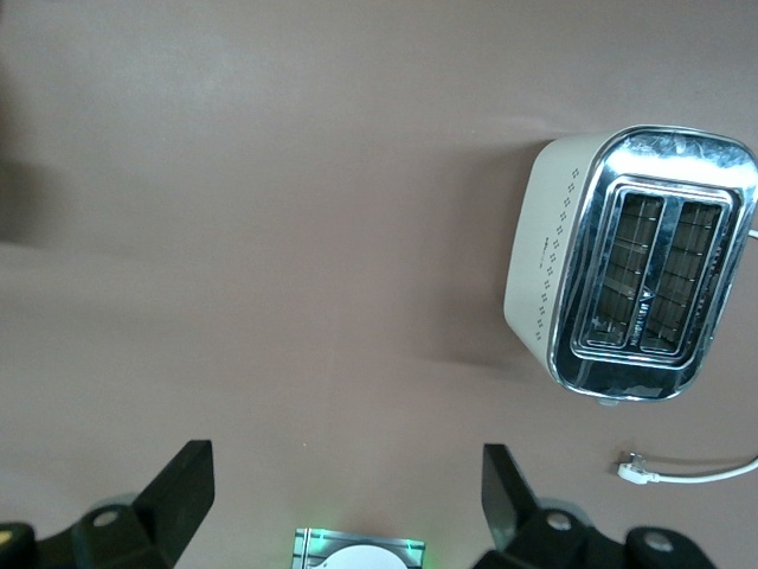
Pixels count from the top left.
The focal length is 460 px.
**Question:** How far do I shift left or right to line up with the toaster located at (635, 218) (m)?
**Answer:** I need to move sideways to line up with the toaster located at (635, 218), and the move is 0.250 m right.

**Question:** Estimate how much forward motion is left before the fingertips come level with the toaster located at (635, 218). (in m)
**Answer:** The fingertips would draw level with the toaster located at (635, 218) after a forward move of 0.272 m.

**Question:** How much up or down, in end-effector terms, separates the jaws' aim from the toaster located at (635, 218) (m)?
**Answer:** In the end effector frame, the vertical misalignment between the approach axis and the toaster located at (635, 218) is 0.092 m up.

